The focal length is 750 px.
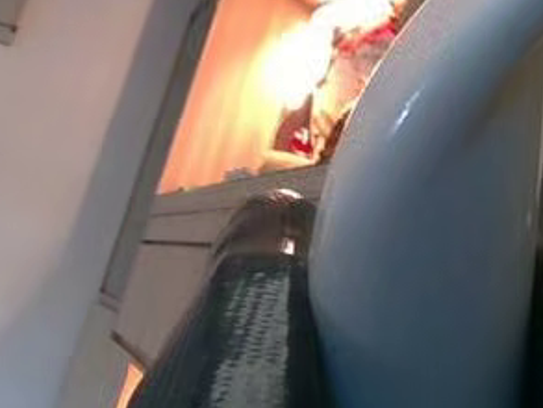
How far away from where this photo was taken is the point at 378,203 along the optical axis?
6.5 cm

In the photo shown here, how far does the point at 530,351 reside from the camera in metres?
0.069

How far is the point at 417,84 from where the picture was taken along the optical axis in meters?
0.064

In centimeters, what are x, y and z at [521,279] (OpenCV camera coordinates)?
(2.2, 0.7, 6.7)

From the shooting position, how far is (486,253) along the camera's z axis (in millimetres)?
64

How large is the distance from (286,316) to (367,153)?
1.6cm

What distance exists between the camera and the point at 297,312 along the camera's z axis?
0.066m

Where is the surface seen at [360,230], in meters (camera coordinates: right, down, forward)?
(0.008, 0.002, 0.066)

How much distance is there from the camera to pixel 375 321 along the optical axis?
66 mm

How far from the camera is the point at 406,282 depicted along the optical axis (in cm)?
6.5

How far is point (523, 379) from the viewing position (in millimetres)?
69

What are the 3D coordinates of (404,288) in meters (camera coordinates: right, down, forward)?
(0.012, 0.007, 0.065)

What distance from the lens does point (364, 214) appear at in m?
0.066
